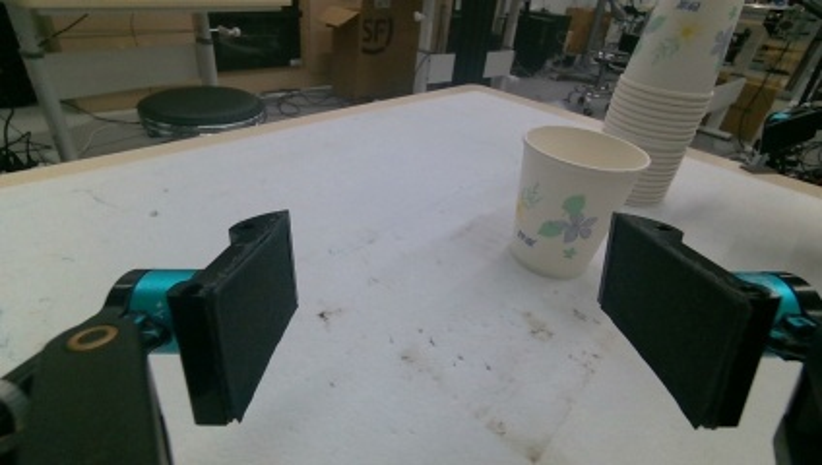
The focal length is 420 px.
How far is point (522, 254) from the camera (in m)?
0.280
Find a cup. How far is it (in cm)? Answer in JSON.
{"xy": [584, 167], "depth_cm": 22.7}
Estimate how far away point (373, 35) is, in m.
2.469
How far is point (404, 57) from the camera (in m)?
2.631
